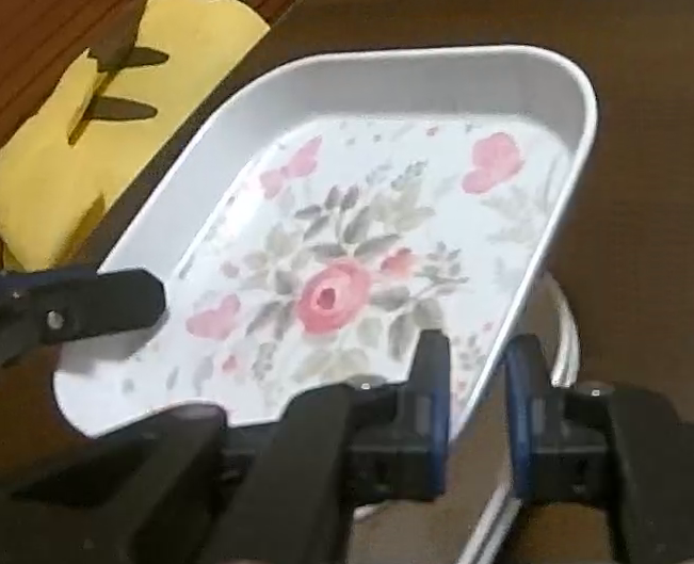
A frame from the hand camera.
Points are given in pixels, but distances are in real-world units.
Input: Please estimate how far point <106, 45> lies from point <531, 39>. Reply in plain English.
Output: A straight line from point <106, 45> to point <531, 39> would be 57.6 centimeters long.
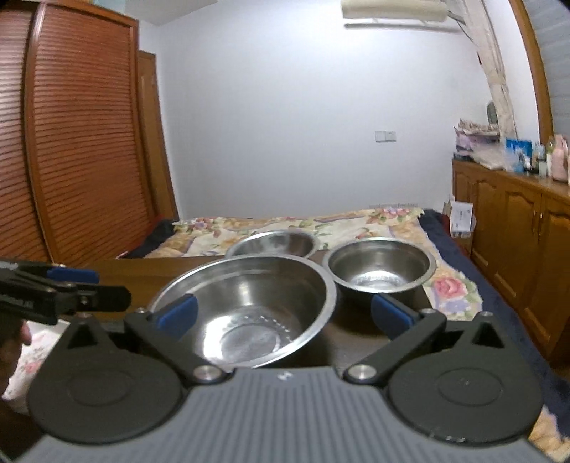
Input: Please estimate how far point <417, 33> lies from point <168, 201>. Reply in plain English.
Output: A straight line from point <417, 33> to point <168, 201> would be 265.1 centimeters long.
